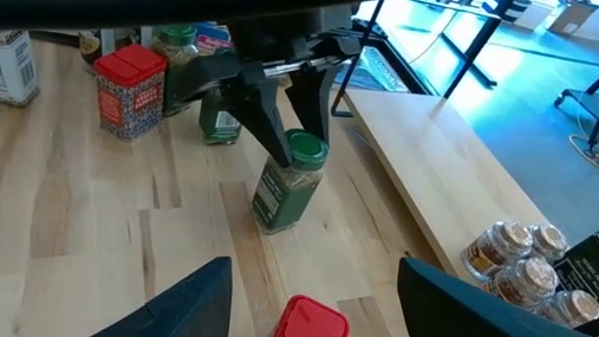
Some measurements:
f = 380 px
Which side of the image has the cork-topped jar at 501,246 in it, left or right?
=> right
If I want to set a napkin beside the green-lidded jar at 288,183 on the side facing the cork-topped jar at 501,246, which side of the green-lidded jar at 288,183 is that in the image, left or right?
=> right
